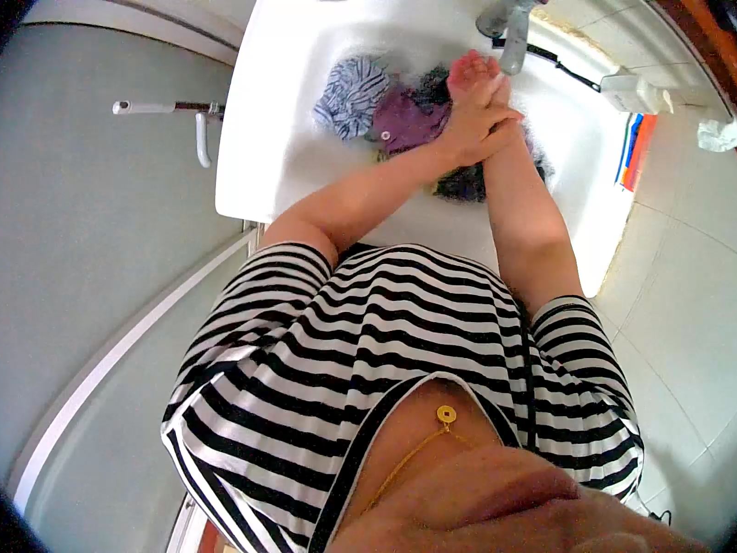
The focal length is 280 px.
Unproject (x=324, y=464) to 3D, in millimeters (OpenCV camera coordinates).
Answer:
(-25, 103, 129)

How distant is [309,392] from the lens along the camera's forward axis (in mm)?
161

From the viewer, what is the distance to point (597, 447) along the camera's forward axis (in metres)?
0.120

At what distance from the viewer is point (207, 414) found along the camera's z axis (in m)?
0.131

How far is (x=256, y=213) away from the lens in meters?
0.454

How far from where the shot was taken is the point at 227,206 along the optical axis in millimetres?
445

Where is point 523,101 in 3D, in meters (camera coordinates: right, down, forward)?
(0.306, -0.347, 0.423)

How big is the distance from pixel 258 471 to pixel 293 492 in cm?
2.2

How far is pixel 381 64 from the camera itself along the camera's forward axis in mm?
392

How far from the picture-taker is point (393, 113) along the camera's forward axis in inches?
17.00

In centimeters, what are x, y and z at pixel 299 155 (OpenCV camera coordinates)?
(-12.5, -21.4, 46.4)

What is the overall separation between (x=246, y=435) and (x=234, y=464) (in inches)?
0.82

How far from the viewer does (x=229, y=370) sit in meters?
0.152

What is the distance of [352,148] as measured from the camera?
1.584 ft
